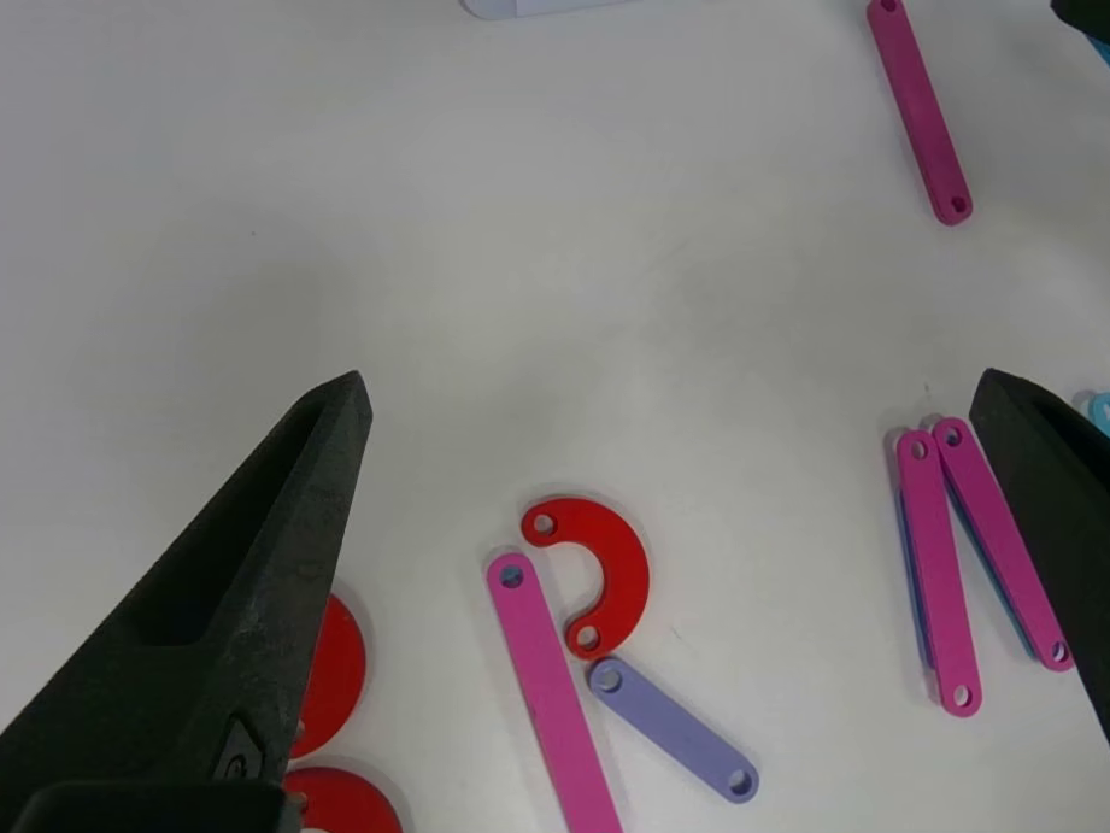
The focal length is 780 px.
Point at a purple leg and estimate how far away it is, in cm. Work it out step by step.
Pixel: (676, 729)
Endpoints: (592, 664), (755, 793)
Size in pixels = √((755 - 592)² + (793 - 664)²) = 208 px
True size ≈ 8.9 cm
Depth = focal length × true size / size in pixels = 780 × 8.9 / 208 = 33.4 cm
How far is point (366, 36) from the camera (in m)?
0.360
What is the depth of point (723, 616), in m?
0.343
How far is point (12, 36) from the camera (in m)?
0.328
